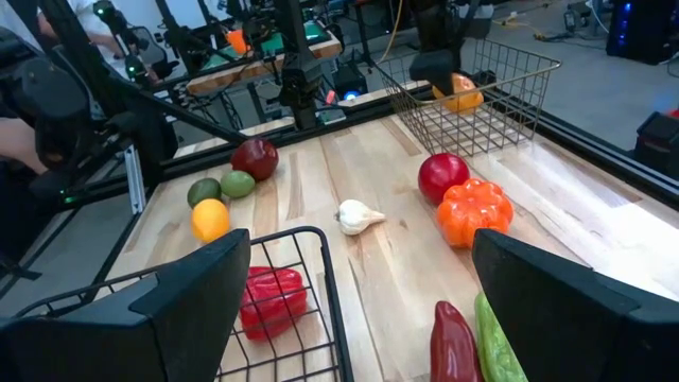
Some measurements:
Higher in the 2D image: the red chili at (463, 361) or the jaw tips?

the jaw tips

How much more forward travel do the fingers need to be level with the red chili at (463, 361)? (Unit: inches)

4.1 inches

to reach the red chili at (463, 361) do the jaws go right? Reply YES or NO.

YES

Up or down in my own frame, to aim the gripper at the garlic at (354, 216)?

down

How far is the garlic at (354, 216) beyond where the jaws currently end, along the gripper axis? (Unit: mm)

307 millimetres

